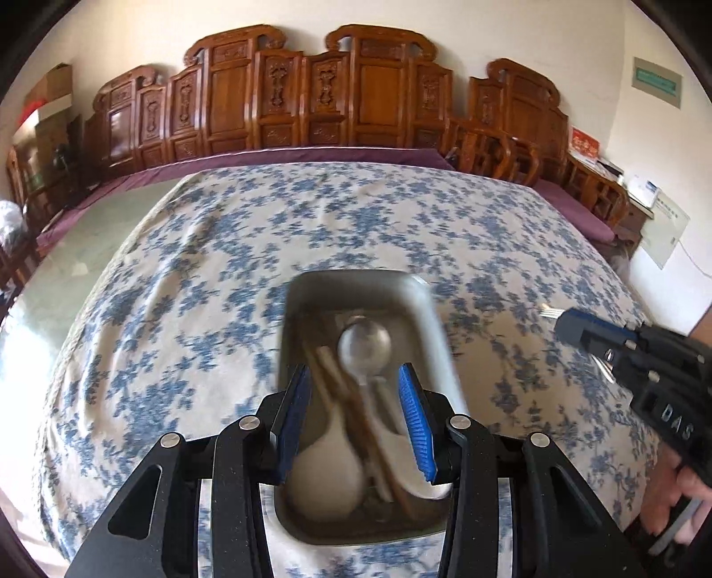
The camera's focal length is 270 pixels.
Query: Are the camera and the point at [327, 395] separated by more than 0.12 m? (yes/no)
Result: Yes
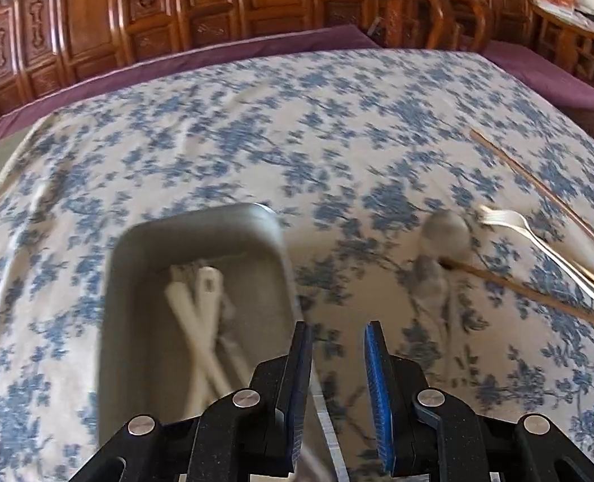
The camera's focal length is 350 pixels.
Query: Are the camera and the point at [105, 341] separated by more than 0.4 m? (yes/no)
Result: No
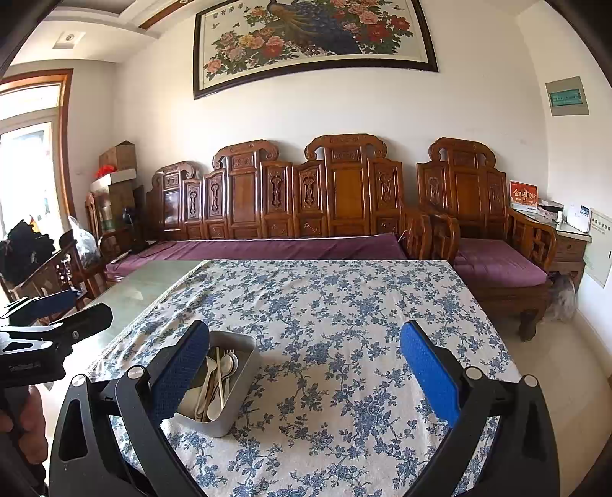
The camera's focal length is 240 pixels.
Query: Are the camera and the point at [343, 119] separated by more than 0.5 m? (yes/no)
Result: Yes
